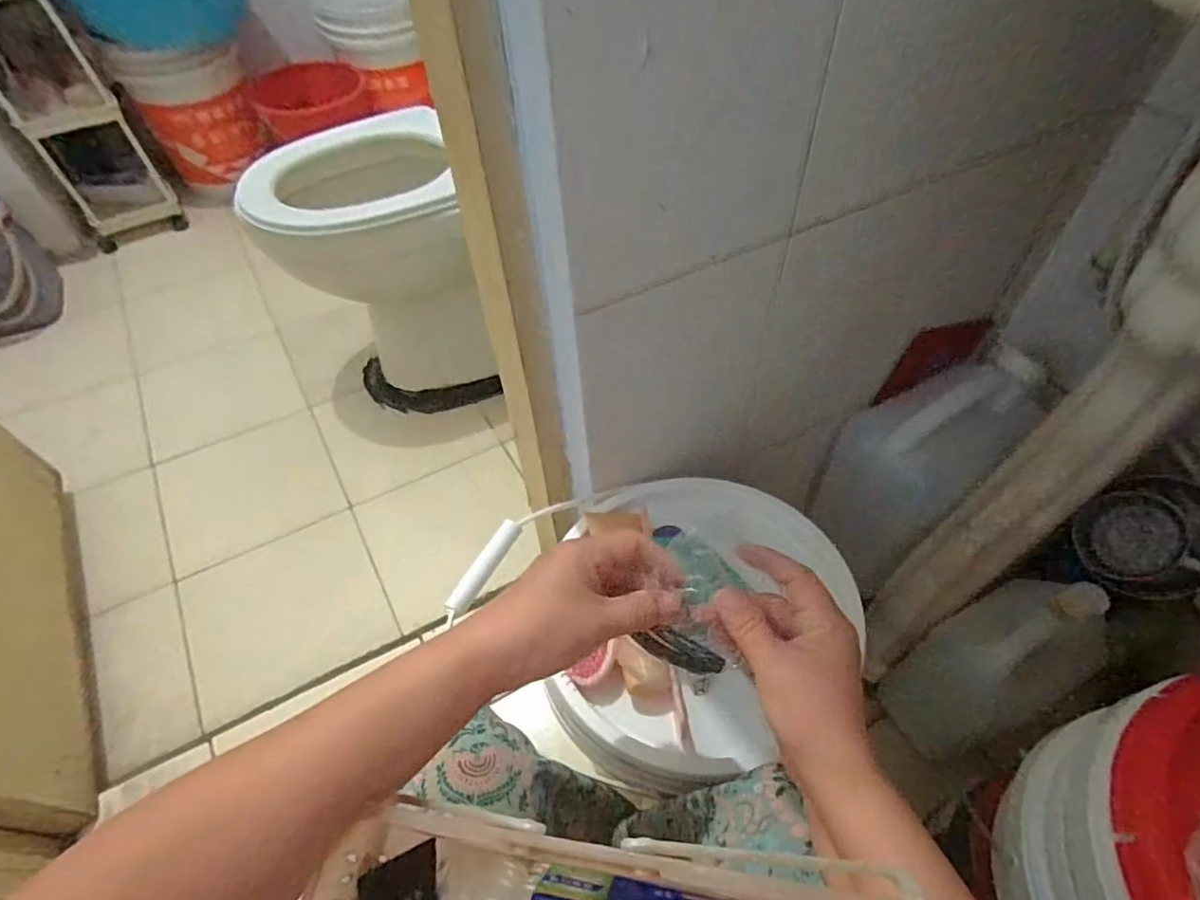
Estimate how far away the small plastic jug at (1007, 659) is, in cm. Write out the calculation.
Edges: (899, 729), (1108, 596)
True size ≈ 29.9 cm
Apparent size = sqrt((1108 - 899)^2 + (729 - 596)^2) = 248 px
Focal length ≈ 600 px
Depth = focal length * true size / apparent size = 600 * 29.9 / 248 = 72.3 cm
